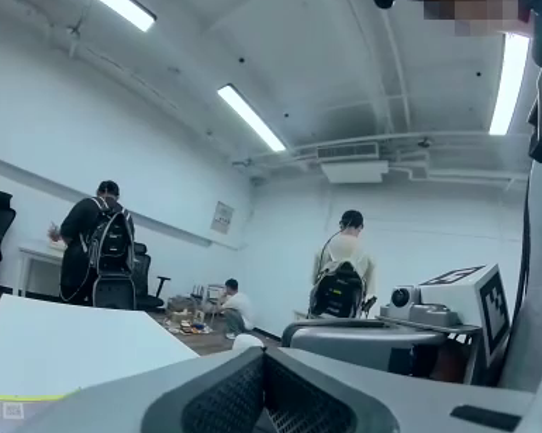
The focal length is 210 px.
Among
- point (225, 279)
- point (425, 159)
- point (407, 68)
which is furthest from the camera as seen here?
point (225, 279)

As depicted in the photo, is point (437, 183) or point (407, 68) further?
point (437, 183)

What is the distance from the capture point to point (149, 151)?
289.6 centimetres

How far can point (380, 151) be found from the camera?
9.287ft

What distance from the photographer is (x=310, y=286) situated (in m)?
3.31

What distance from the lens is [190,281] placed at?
138.55 inches

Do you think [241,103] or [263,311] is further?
[263,311]

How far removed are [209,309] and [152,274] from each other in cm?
117.7

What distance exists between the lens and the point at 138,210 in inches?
109.58

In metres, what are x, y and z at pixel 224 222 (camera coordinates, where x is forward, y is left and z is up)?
(4.118, 0.915, -0.116)

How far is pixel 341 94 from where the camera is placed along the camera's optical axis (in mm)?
2573

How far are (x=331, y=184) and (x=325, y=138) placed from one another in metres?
0.82

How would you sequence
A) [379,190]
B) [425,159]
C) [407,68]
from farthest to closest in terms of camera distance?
1. [379,190]
2. [425,159]
3. [407,68]

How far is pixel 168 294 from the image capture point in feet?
10.39

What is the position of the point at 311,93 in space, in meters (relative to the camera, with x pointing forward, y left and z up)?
(2.653, -0.546, 1.642)

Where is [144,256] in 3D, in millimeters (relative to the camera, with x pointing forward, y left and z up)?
(2600, 1743, -523)

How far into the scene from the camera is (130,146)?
2.65 m

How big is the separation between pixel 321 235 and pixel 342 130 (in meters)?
1.73

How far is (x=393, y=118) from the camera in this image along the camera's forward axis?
8.668 ft

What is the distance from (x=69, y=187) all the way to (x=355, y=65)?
3.68m

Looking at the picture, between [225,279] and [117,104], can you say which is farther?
[225,279]

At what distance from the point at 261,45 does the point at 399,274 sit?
3355mm

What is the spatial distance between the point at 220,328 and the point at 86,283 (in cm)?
252.0
